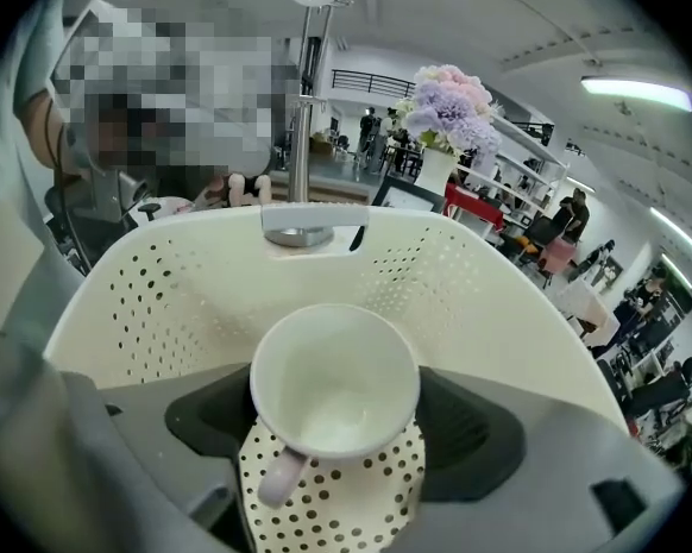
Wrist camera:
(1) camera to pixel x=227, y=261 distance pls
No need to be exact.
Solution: Approximately 102 millimeters.
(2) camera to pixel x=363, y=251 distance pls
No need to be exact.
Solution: Approximately 137 millimeters.
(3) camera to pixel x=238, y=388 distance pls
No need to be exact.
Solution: Approximately 57 millimeters.
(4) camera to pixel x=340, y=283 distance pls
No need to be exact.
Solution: Approximately 149 millimeters.
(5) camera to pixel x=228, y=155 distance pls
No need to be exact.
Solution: Approximately 87 millimeters.
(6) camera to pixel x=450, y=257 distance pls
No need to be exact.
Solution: Approximately 148 millimeters.
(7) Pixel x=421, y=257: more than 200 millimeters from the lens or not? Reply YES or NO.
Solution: NO.
